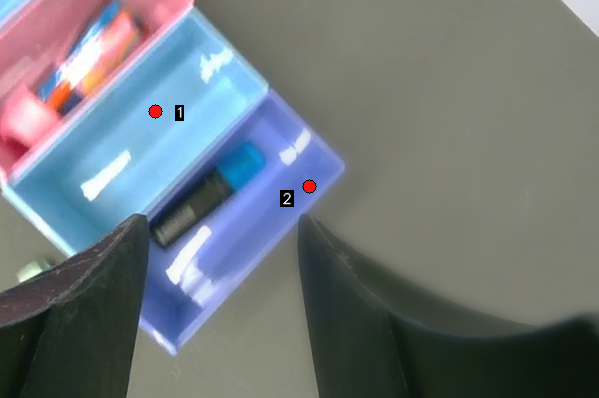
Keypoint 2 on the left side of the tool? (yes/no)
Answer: no
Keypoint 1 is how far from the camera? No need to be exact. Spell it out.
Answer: thirty-six centimetres
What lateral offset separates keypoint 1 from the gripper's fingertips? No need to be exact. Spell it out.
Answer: six centimetres left
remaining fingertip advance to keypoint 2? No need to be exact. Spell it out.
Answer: twelve centimetres
